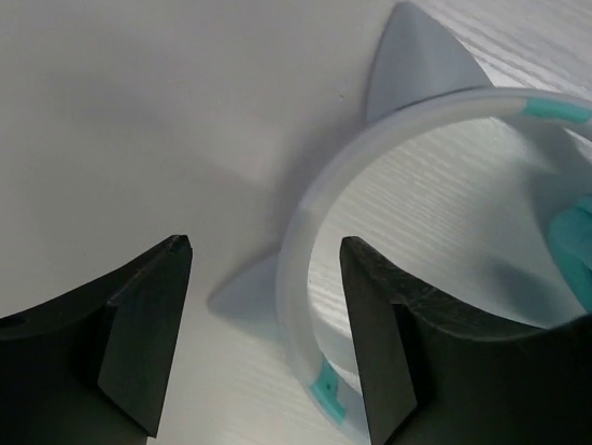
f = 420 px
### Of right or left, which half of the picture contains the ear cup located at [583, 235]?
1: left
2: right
2

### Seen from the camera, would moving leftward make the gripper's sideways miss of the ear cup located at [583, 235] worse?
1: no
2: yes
2

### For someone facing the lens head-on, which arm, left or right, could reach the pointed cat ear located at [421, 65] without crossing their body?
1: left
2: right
1

